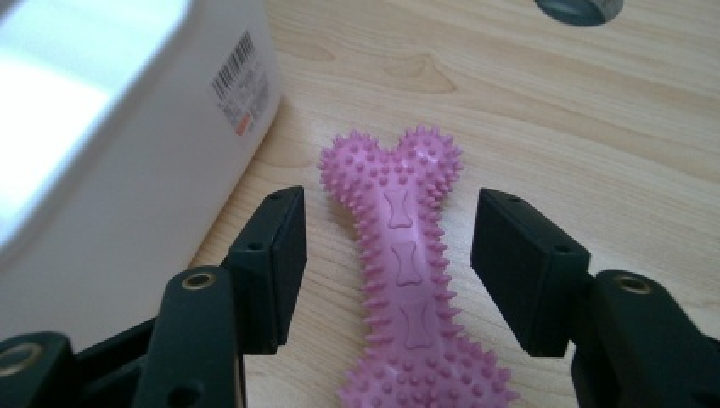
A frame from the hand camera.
Of the surface at (365, 46) and the surface at (153, 208), nearest the camera position is the surface at (153, 208).
Going straight from the surface at (153, 208) to the pink bone at pixel (408, 281) covers eight centimetres.
The distance from the surface at (238, 87) to the surface at (202, 38) is three centimetres.
The camera is separated from the pink bone at pixel (408, 281) by eleven centimetres.
As the crow flies, the surface at (454, 366) to the surface at (585, 56) is nineteen centimetres.
The straight-line distance between the surface at (365, 46) and the surface at (128, 87) is fourteen centimetres.
Comparing how far the surface at (585, 56) and the surface at (454, 366) are from the camera, the nearer is the surface at (454, 366).
